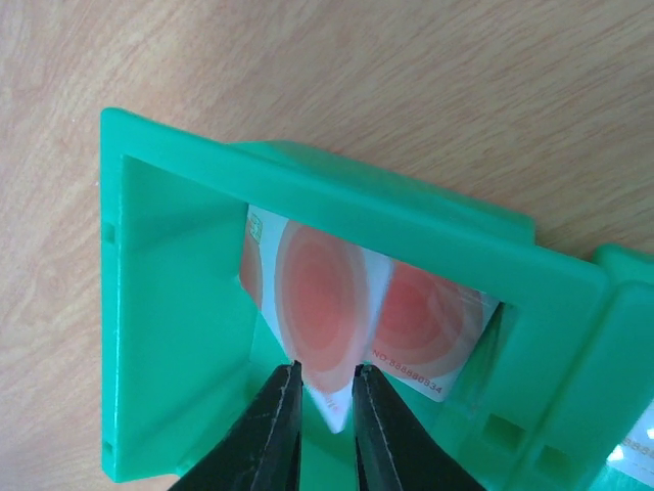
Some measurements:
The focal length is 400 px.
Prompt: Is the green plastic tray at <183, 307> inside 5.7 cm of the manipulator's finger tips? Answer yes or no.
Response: No

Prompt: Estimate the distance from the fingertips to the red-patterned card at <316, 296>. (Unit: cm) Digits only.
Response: 4.5

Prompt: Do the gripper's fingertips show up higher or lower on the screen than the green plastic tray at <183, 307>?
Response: Lower

